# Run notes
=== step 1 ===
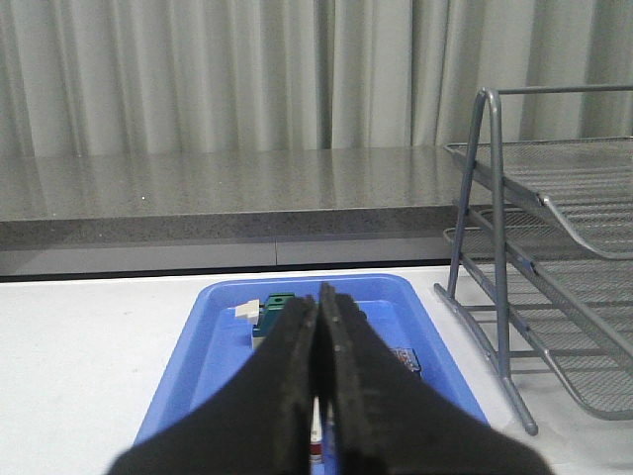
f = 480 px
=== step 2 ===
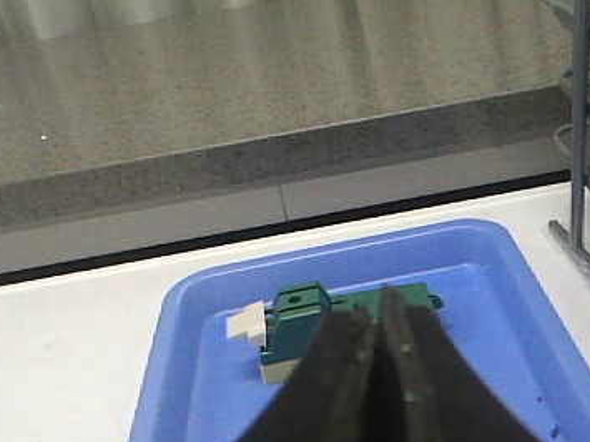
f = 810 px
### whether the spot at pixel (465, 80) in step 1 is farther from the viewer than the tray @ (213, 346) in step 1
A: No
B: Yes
B

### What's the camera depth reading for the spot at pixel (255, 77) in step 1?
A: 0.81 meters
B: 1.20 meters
B

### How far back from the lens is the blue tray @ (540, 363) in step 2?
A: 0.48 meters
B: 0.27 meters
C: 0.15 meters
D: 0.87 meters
A

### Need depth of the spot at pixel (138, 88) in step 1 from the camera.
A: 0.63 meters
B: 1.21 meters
B

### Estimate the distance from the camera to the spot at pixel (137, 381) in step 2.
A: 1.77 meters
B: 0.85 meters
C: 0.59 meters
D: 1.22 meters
C

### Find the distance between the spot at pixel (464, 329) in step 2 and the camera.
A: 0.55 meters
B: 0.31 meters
A

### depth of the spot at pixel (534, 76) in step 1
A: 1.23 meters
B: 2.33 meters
A

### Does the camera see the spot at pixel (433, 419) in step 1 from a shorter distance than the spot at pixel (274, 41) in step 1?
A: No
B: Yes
B

